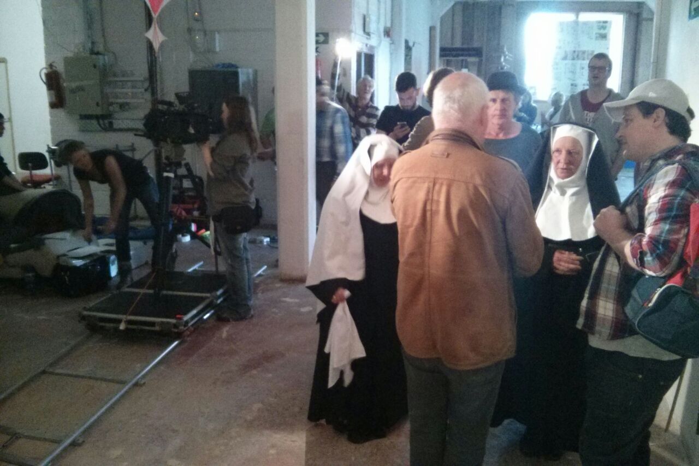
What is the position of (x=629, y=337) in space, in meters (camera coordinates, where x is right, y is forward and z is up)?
(0.87, 1.79, -0.32)

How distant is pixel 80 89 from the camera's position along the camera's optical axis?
6879mm

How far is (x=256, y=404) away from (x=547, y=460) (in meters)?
1.43

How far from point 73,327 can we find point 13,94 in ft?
20.2

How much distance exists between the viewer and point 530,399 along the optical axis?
2486 millimetres

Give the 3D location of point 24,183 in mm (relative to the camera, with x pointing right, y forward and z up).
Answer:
(-3704, 6609, 566)

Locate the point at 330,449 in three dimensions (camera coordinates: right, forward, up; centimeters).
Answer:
(-9, 261, -97)

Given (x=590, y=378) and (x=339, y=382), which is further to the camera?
(x=339, y=382)

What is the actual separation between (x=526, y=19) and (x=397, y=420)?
11699 mm

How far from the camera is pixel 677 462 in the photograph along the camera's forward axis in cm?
247

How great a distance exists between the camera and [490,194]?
167 cm

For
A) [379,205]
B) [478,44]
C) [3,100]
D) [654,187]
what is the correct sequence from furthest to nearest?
[478,44] → [3,100] → [379,205] → [654,187]

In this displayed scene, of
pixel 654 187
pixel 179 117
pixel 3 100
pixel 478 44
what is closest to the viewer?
pixel 654 187

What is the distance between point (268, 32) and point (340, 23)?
0.90 metres

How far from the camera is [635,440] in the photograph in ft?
6.03

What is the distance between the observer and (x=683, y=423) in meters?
2.56

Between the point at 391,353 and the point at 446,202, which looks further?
the point at 391,353

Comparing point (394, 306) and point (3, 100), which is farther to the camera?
point (3, 100)

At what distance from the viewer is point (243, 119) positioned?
12.6 ft

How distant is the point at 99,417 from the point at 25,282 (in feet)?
7.48

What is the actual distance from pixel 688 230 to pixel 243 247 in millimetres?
3011

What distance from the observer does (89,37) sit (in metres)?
6.98

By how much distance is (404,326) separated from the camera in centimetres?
187
